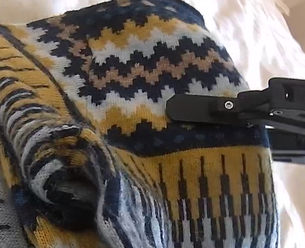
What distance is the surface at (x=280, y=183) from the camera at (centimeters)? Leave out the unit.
45.4

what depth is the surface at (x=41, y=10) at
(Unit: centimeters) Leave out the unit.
24.1

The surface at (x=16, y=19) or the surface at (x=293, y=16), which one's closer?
surface at (x=16, y=19)

